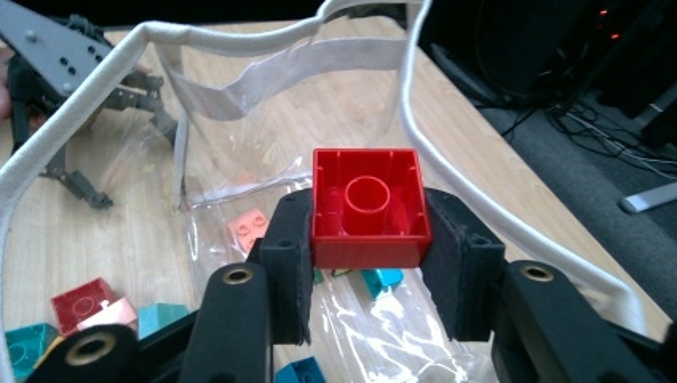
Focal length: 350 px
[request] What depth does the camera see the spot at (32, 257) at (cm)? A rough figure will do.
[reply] 28 cm
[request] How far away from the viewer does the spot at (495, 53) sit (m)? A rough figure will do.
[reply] 1.48 m
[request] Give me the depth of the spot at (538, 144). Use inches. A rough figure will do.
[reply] 60 in
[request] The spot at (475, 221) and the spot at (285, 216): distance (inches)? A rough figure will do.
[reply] 2 in
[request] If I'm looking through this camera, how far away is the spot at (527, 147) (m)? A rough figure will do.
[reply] 1.49 m
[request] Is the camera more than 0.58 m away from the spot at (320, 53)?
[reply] no
